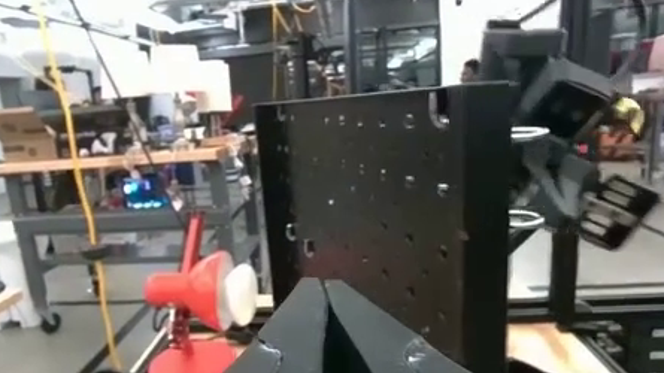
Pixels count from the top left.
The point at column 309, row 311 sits 3.3 in from the camera.
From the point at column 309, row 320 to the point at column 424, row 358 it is 0.8 in.
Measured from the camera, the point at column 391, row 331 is 3.0 in away.
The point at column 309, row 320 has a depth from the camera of 3.1 in.
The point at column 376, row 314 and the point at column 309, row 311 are 0.5 in apart.
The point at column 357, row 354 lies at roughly 3.0 in from the camera.
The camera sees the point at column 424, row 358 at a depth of 2.6 in.
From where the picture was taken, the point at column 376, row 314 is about 3.3 in away.
